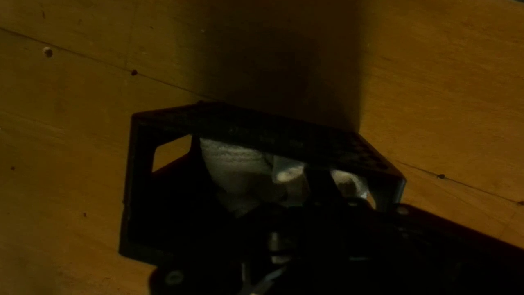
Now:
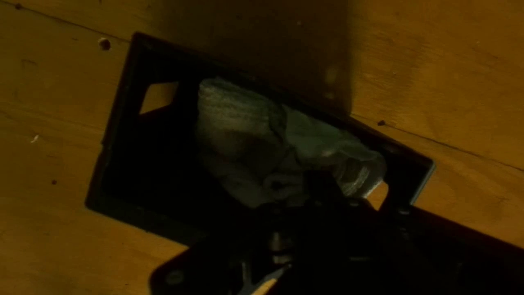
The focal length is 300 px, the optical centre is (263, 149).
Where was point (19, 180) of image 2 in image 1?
out of view
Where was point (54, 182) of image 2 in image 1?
[13, 168]
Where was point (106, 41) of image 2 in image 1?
[49, 50]
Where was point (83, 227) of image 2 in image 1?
[36, 209]
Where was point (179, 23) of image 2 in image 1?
[105, 34]
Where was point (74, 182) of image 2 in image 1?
[28, 169]
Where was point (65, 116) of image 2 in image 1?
[20, 112]
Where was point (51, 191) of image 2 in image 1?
[11, 176]
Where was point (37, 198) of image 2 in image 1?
[0, 182]
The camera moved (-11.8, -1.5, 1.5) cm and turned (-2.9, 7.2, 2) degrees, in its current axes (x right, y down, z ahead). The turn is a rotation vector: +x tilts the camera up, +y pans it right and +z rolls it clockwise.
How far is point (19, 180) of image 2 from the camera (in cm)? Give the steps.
In image 1: out of view, so can't triangulate
Estimated depth ≈ 27.8 cm
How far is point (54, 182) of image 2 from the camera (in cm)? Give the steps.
In image 1: (13, 168)
Lens distortion: small
Corrected for the turn = (13, 168) rotated by (2.9, -7.2, -2) degrees = (-57, 165)
Disparity in x = -57 - 54 = -111 px
Pixels from centre = -57 - 263 = -320 px
Depth = (focal length * move right - pixels from centre * move ahead) / disparity = (300 * (-11.8) - (-320) * 1.5) / (-111) = (-3540 - (-480)) / (-111) = -3060 / (-111) = 27.6 cm
